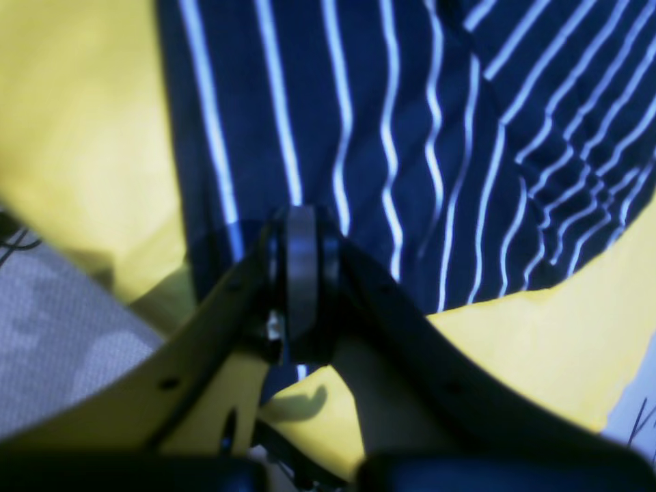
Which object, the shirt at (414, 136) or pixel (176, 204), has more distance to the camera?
the shirt at (414, 136)
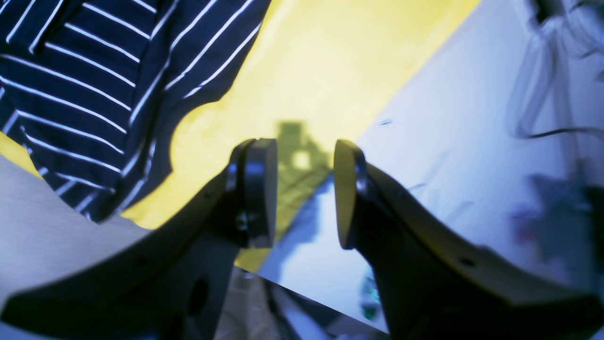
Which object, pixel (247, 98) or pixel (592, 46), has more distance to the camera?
pixel (592, 46)
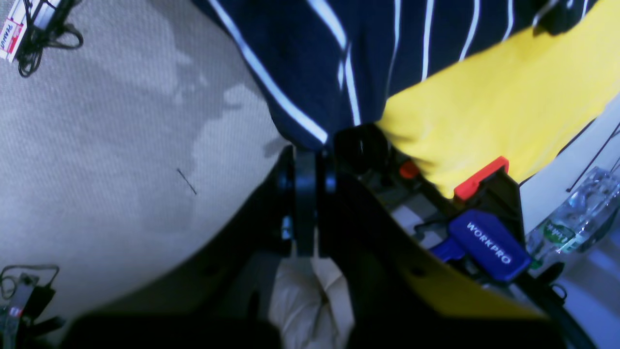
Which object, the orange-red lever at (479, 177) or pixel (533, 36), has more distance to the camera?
the orange-red lever at (479, 177)
